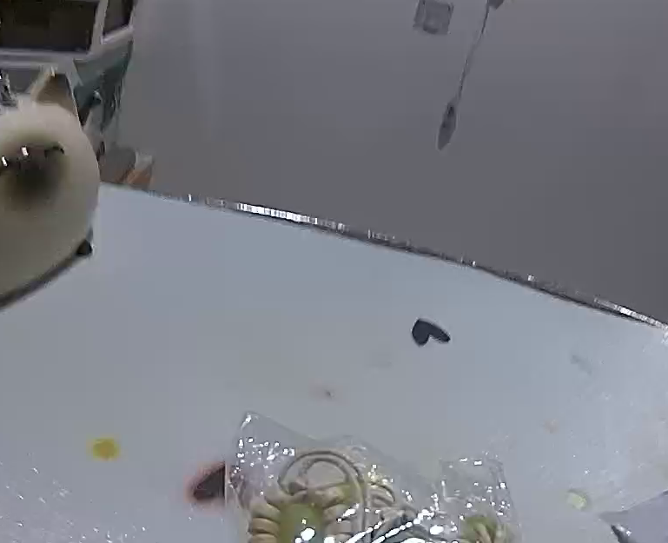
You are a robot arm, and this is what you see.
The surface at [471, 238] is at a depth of 118.1 cm.
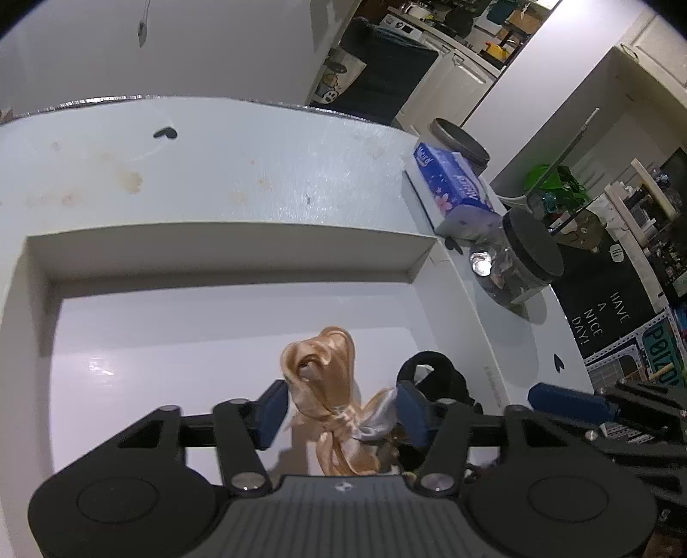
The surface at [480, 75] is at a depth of 135.9 cm.
